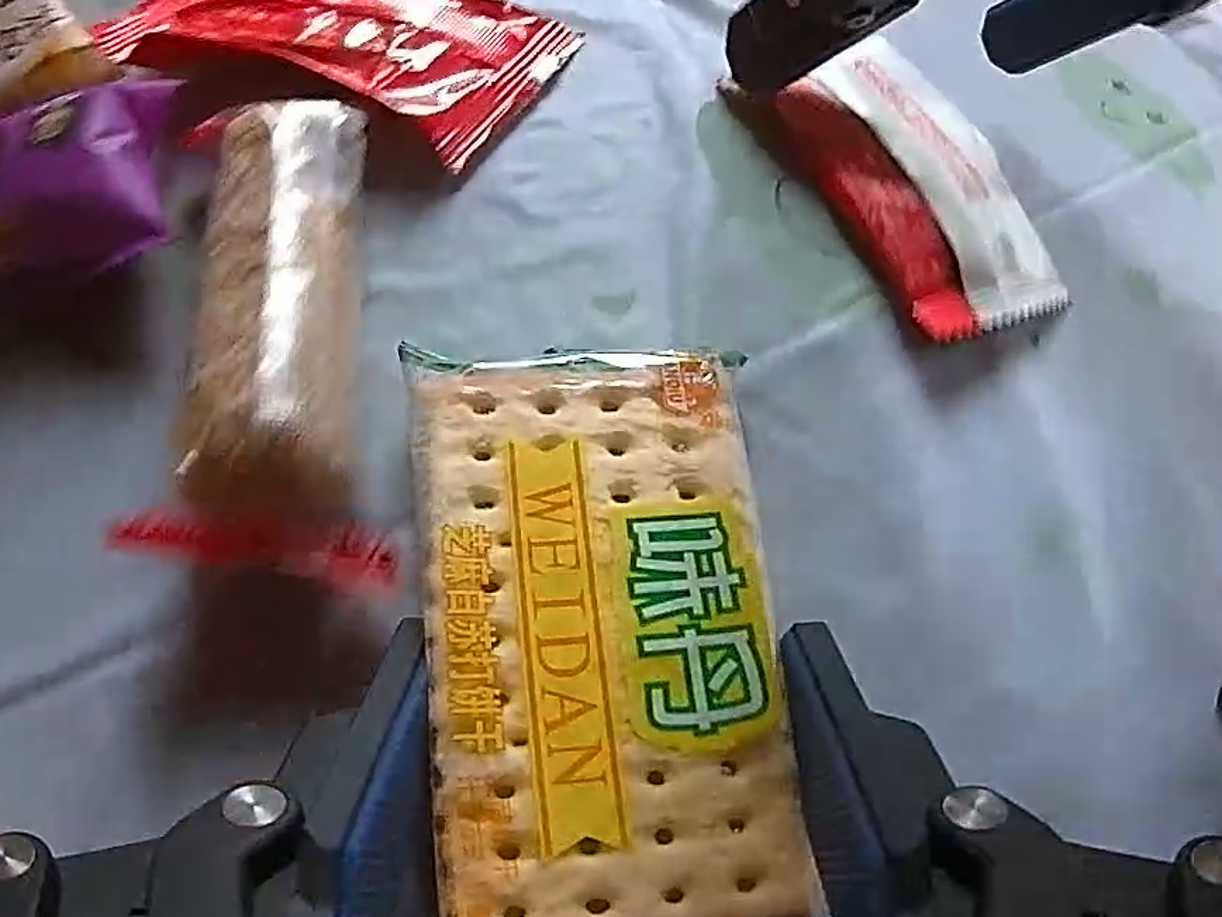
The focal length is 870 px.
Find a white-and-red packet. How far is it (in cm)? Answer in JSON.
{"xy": [900, 165], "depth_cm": 18.0}
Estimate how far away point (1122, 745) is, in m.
0.12
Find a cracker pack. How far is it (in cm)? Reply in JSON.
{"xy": [618, 807], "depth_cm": 9.8}
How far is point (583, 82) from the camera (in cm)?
20.3
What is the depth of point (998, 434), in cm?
15.5
